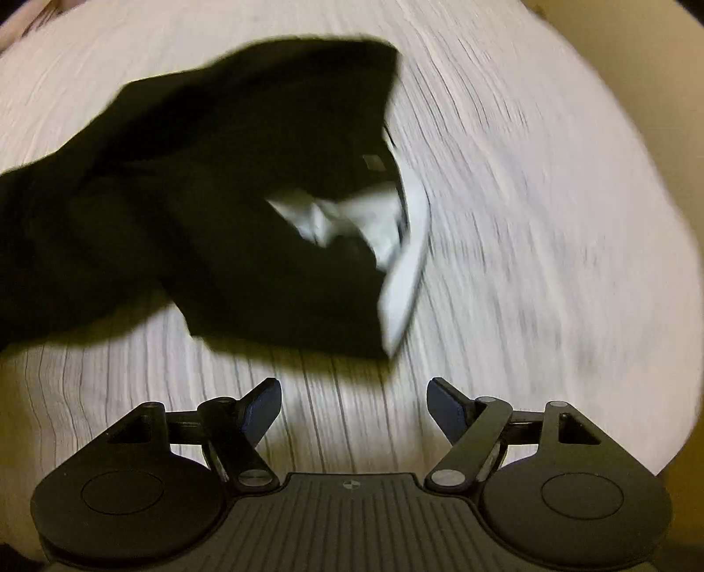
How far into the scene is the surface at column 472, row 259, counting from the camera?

22.2 centimetres

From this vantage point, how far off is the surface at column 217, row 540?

4.2 centimetres

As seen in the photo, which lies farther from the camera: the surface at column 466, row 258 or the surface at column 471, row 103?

The surface at column 471, row 103

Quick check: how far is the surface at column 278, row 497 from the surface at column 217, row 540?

1.6 centimetres

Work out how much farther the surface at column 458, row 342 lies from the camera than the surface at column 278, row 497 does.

15.3 centimetres

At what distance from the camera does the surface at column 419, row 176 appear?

23.4 centimetres

